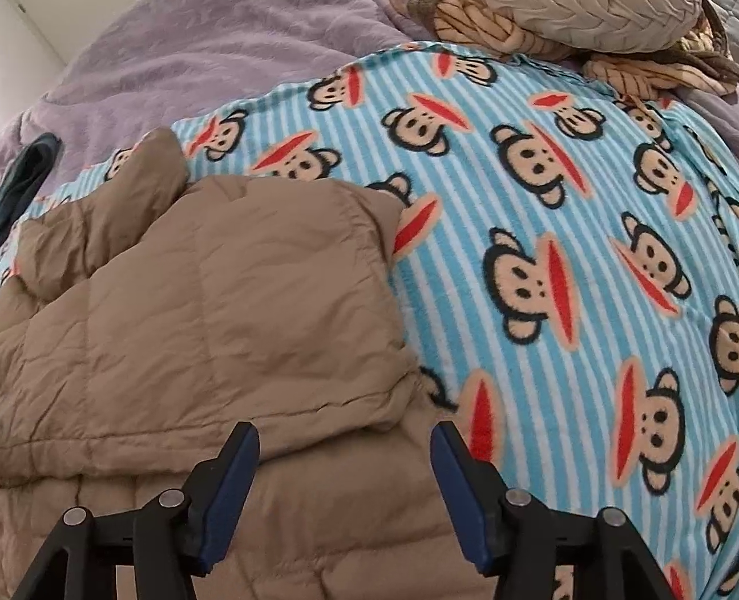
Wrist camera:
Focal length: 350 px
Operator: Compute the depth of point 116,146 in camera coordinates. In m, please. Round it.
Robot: 0.38 metres
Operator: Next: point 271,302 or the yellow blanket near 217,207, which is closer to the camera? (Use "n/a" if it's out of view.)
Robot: n/a
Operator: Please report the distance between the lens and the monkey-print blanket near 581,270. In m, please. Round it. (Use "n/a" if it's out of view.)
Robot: 0.21 metres
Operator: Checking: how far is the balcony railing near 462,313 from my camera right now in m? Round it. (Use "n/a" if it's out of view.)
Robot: n/a
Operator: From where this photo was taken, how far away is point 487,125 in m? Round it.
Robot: 0.27 metres
